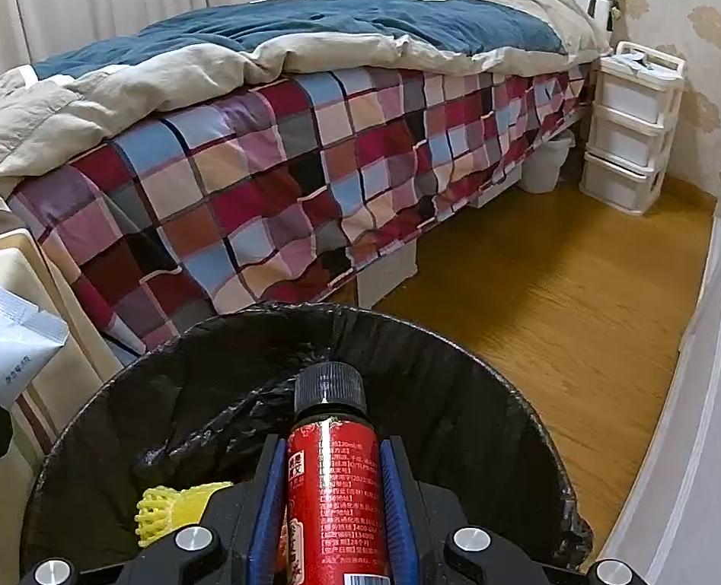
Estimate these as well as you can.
> Compute the depth of pixel 29,158 in camera coordinates. Use meters.
0.37 m
> Which is closest to the camera between pixel 36,498 and pixel 508,205?
pixel 36,498
> Could you check which is nearer to the camera, pixel 611,19 or pixel 616,324?
pixel 616,324
> Give me the depth of pixel 610,36. Use meters.
1.45 m
> Tell me how far into the scene pixel 669,150 sits, measured from the camera. Use meters.
1.41 m
